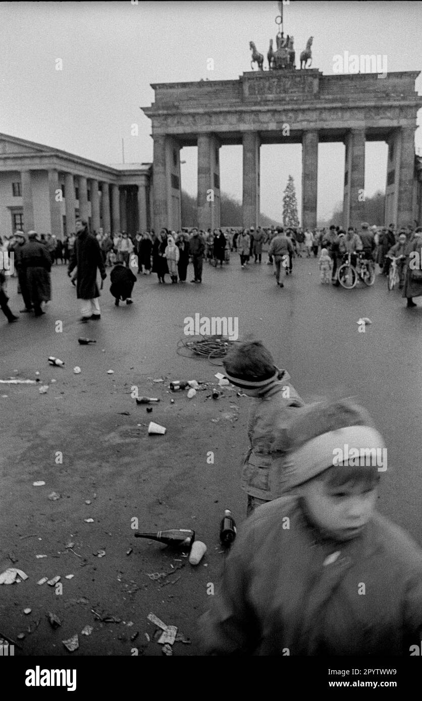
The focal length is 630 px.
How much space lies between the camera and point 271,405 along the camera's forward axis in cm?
350

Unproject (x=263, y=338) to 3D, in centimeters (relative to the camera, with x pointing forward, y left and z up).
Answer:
(1046, -86, 20)

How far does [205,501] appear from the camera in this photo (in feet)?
14.7

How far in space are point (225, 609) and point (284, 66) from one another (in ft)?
231

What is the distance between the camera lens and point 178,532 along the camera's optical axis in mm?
3832

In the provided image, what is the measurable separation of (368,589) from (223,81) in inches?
2610

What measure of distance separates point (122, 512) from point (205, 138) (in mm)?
62142

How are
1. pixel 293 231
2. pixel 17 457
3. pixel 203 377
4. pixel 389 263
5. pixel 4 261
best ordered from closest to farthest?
pixel 17 457 < pixel 203 377 < pixel 4 261 < pixel 389 263 < pixel 293 231

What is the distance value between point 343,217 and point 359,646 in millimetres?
70136

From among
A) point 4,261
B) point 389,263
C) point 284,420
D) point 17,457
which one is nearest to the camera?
point 284,420

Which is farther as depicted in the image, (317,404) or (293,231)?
(293,231)

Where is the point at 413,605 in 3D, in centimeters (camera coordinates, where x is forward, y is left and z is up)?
(155, -50, -62)

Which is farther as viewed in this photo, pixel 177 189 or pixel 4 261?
pixel 177 189

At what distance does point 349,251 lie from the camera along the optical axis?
66.1ft

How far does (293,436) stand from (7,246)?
2143cm

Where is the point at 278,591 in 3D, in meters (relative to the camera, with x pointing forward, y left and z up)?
(1.61, -0.17, -0.61)

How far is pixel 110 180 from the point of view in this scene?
68.1 meters

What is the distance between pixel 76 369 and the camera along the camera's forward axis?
28.0 feet

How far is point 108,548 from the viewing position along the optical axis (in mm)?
3846

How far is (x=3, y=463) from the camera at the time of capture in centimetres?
525

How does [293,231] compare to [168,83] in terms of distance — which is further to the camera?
[168,83]

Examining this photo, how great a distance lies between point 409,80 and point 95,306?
2267 inches

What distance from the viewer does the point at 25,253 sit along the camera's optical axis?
1396cm
